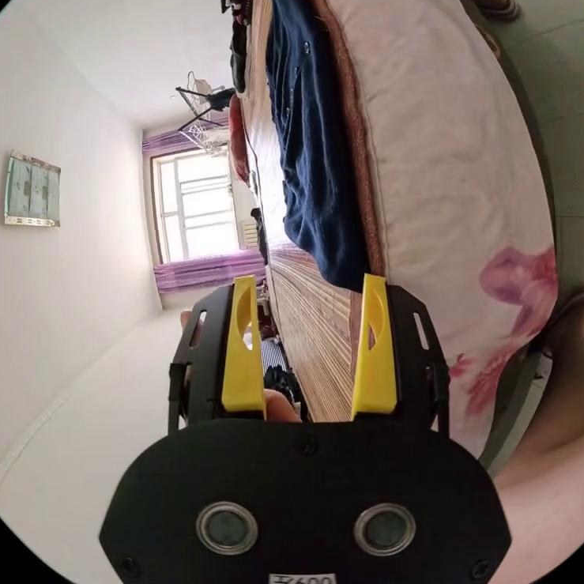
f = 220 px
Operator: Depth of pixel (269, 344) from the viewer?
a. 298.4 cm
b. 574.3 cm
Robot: a
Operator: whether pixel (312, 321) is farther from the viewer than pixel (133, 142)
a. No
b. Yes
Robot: a
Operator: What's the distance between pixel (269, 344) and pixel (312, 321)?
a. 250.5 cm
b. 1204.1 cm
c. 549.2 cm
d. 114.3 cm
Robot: a
